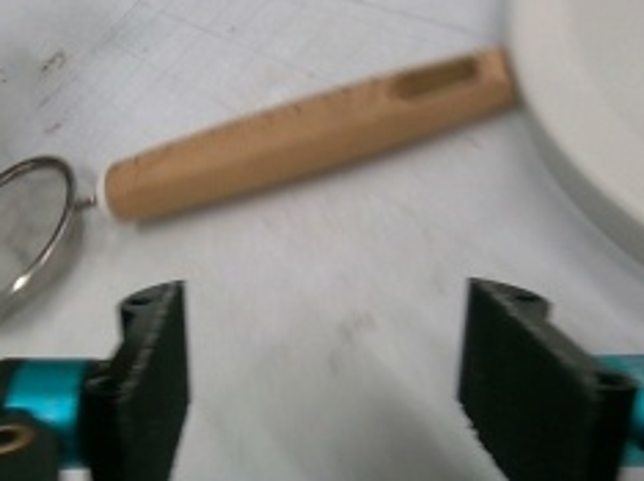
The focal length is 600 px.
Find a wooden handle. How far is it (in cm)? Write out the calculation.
Pixel: (364, 119)
Edge pixels: (109, 197), (508, 74)
Size in pixels = √((508 - 109)² + (197 - 74)²) = 418 px
Actual size ≈ 11.7 cm
Distance = focal length · actual size / size in pixels = 600 · 11.7 / 418 = 16.8 cm
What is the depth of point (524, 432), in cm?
8.0
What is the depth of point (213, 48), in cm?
23.2
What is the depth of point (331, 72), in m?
0.190
